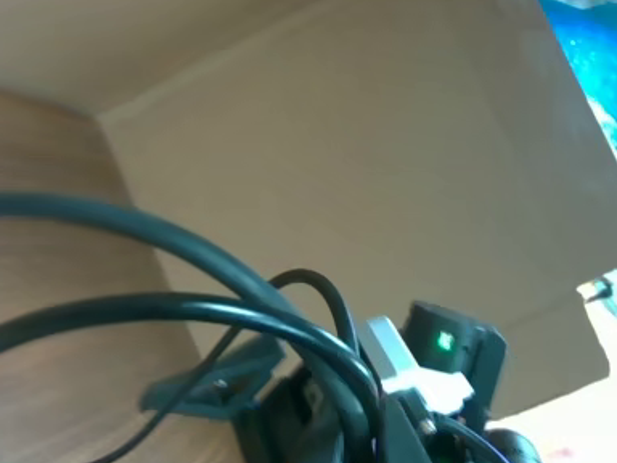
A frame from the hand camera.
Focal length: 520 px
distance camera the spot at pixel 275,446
30.7cm, roughly.
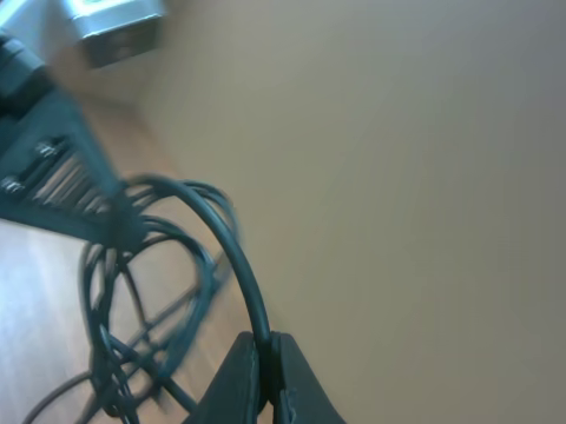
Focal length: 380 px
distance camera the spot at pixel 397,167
62.7cm, roughly.
